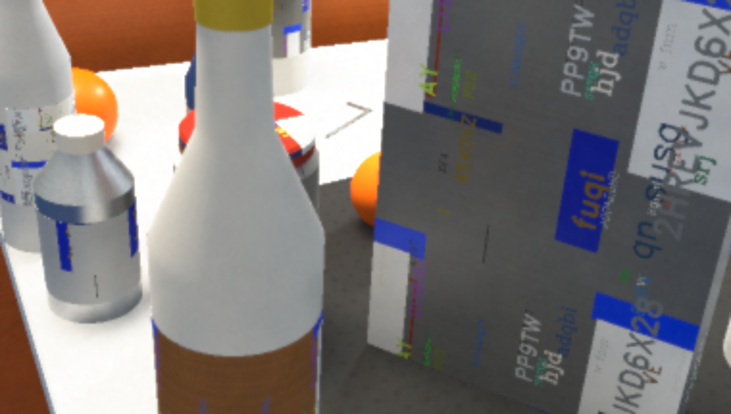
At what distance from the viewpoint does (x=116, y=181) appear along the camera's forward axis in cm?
65.8

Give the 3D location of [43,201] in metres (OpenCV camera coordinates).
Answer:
(-0.201, -0.004, 0.651)

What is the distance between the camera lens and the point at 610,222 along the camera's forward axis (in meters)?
0.553

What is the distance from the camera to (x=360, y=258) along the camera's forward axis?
77.2cm

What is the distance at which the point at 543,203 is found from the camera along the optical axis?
1.868ft

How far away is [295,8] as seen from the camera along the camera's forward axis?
98.1 cm

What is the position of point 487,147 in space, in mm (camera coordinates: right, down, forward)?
(68, -33, 572)

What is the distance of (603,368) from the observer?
23.48 inches

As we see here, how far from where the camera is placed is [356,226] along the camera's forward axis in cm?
81.2

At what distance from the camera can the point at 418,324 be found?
0.654 metres

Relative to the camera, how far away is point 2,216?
0.756 m

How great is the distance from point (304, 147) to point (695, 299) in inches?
9.26

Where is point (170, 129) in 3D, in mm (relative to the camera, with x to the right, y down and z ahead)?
(-177, -70, 942)
